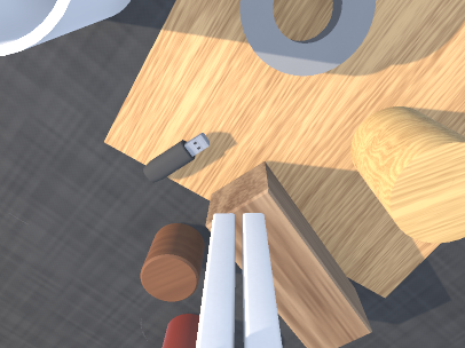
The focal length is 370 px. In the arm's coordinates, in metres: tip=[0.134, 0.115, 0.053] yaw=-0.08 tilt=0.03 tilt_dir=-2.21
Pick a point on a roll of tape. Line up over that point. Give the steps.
Roll of tape: pixel (343, 22)
Going straight down, the gripper lands at: (241, 114)
Gap right in the picture ≈ 0.048 m
Gap up in the picture ≈ 0.050 m
Picture right, in the arm's axes = (cos(yaw), sin(yaw)) = (cos(-0.08), sin(-0.08)) = (0.997, -0.080)
Picture up, in the arm's axes = (-sin(yaw), cos(yaw)) = (0.080, 0.997)
Move = gap right × picture right + gap up × picture up = 0.048 × (0.997, -0.080) + 0.050 × (0.080, 0.997) = (0.052, 0.046) m
Target = tip + move = (0.134, 0.115) + (0.052, 0.046) = (0.186, 0.161) m
Length of the move = √(0.052² + 0.046²) = 0.069 m
Lined up before the move (within 0.02 m)? 0.069 ≥ 0.02, so no
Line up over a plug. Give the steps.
Plug: pixel (175, 158)
Going straight down, the gripper lands at: (241, 114)
Gap right in the picture ≈ -0.037 m
Gap up in the picture ≈ -0.022 m
Picture right, in the arm's axes = (cos(yaw), sin(yaw)) = (cos(-0.08), sin(-0.08)) = (0.997, -0.080)
Picture up, in the arm's axes = (-sin(yaw), cos(yaw)) = (0.080, 0.997)
Move = gap right × picture right + gap up × picture up = -0.037 × (0.997, -0.080) + (-0.022) × (0.080, 0.997) = (-0.039, -0.019) m
Target = tip + move = (0.134, 0.115) + (-0.039, -0.019) = (0.095, 0.096) m
Length of the move = √((-0.039)² + (-0.019)²) = 0.043 m
Lined up before the move (within 0.02 m)? 0.043 ≥ 0.02, so no
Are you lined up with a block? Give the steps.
Block: pixel (296, 263)
Going straight down, the gripper lands at: (241, 114)
Gap right in the picture ≈ 0.030 m
Gap up in the picture ≈ -0.073 m
Picture right, in the arm's axes = (cos(yaw), sin(yaw)) = (cos(-0.08), sin(-0.08)) = (0.997, -0.080)
Picture up, in the arm's axes = (-sin(yaw), cos(yaw)) = (0.080, 0.997)
Move = gap right × picture right + gap up × picture up = 0.030 × (0.997, -0.080) + (-0.073) × (0.080, 0.997) = (0.024, -0.075) m
Target = tip + move = (0.134, 0.115) + (0.024, -0.075) = (0.158, 0.040) m
Length of the move = √(0.024² + (-0.075)²) = 0.079 m
Lined up (within 0.02 m)? 0.079 ≥ 0.02, so no
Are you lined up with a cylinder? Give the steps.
Cylinder: pixel (427, 174)
Going straight down, the gripper lands at: (241, 114)
Gap right in the picture ≈ 0.078 m
Gap up in the picture ≈ -0.009 m
Picture right, in the arm's axes = (cos(yaw), sin(yaw)) = (cos(-0.08), sin(-0.08)) = (0.997, -0.080)
Picture up, in the arm's axes = (-sin(yaw), cos(yaw)) = (0.080, 0.997)
Move = gap right × picture right + gap up × picture up = 0.078 × (0.997, -0.080) + (-0.009) × (0.080, 0.997) = (0.077, -0.015) m
Target = tip + move = (0.134, 0.115) + (0.077, -0.015) = (0.211, 0.100) m
Length of the move = √(0.077² + (-0.015)²) = 0.078 m
Lined up (within 0.02 m)? 0.078 ≥ 0.02, so no
